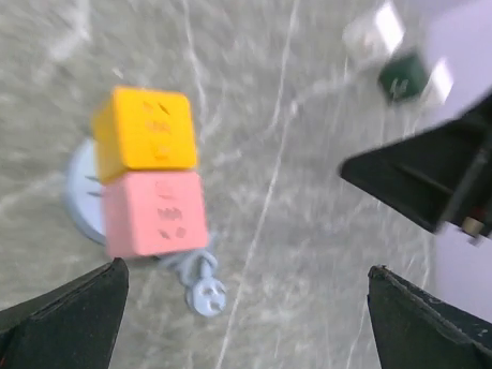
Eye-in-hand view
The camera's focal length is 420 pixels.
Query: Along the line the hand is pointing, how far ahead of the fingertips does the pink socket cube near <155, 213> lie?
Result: Estimated 4.5 in.
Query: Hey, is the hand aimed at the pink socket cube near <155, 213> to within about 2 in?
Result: no
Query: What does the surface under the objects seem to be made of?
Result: It looks like grey stone or a marble-patterned covering with pale veins.
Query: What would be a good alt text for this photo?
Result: A blurry robot wrist-camera view of two bright blocks and a small grey piece on a veined grey surface, with black gripper parts at the edges.
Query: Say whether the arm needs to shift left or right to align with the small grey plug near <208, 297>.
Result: Left for the small grey plug near <208, 297>.
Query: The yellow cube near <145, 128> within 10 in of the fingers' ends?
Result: yes
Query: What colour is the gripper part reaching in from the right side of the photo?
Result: Black
